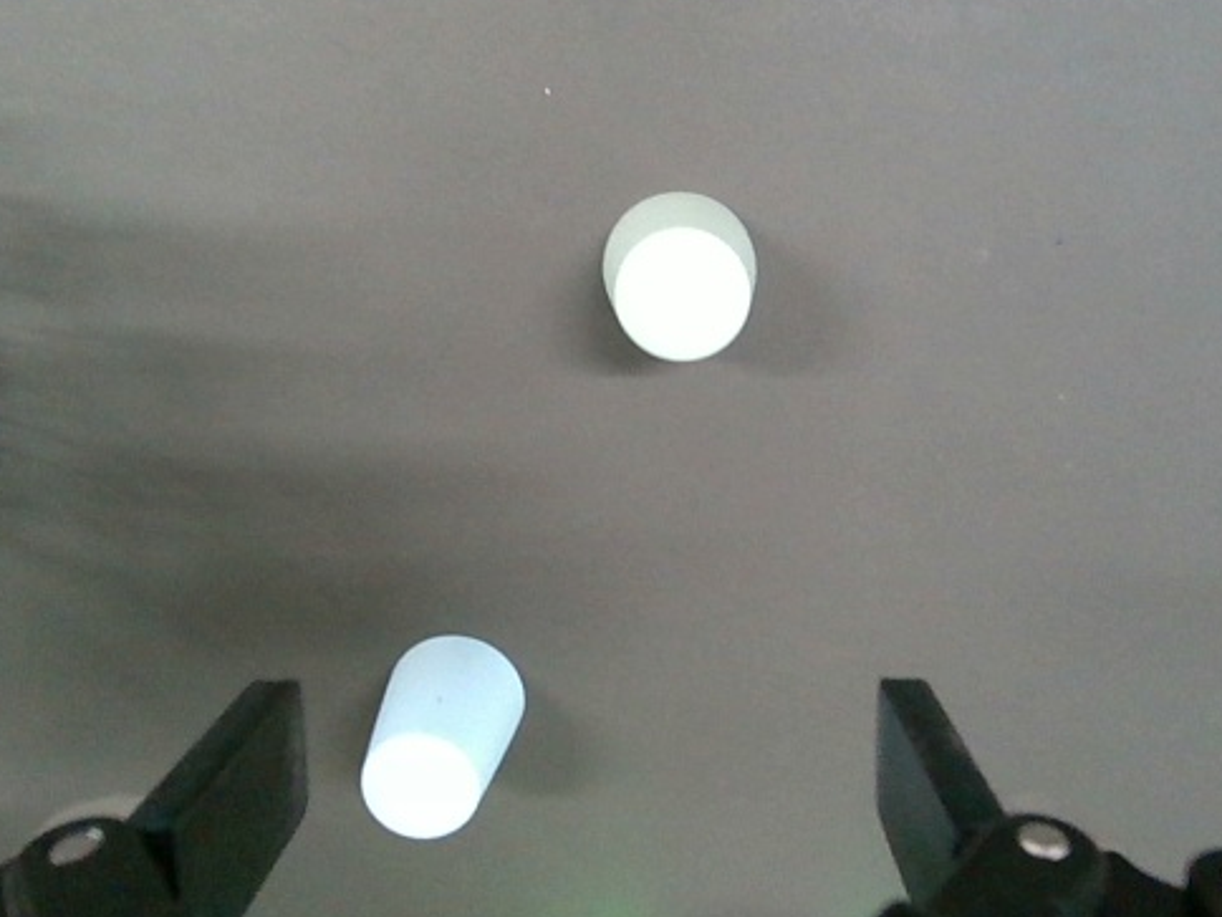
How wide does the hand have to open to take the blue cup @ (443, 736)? ~67mm.
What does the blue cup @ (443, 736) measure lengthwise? ~104mm.
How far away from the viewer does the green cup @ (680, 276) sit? ~404mm.
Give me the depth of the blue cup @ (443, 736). ~462mm.
